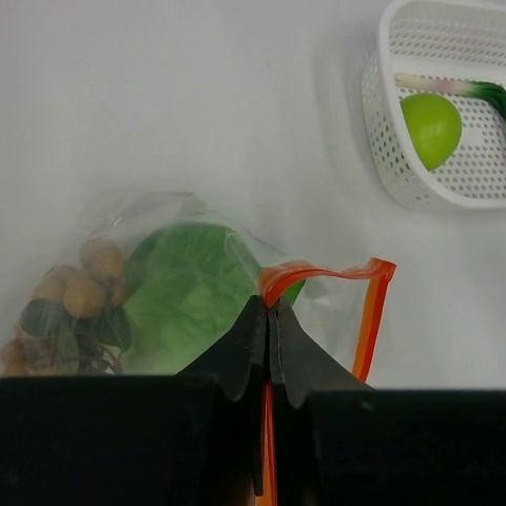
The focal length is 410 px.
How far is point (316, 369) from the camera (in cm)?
8.3
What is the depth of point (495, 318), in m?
0.47
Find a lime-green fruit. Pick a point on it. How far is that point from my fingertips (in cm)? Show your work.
Where the fingertips would meet: at (268, 306), depth: about 14.9 cm
Lime-green fruit: at (432, 116), depth: about 40.4 cm
Forward = object depth - fingertip depth = 40.4 - 14.9 = 25.5 cm
Right of the fingertips: about 16.4 cm
Down from the fingertips: about -15.5 cm
Total distance = sqrt(forward^2 + right^2 + down^2) = sqrt(25.5^2 + 16.4^2 + (-15.5)^2) = 34.1 cm
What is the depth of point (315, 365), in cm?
8.5
